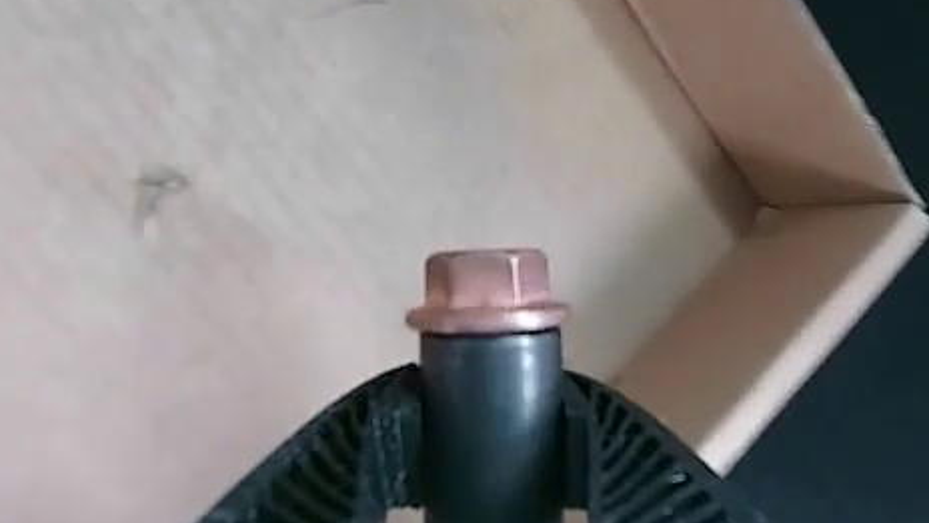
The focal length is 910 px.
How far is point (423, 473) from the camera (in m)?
0.118
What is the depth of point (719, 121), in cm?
19.9
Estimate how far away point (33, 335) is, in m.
0.143
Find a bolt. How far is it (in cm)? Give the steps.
Location: (485, 287)
Edges: (484, 249), (488, 331)
Span in the image = √((488 − 484)² + (331 − 249)²) = 82 px
Physical span ≈ 1.0 cm
Depth = focal length × physical span ÷ span in the image = 910 × 1.0 ÷ 82 = 11.1 cm
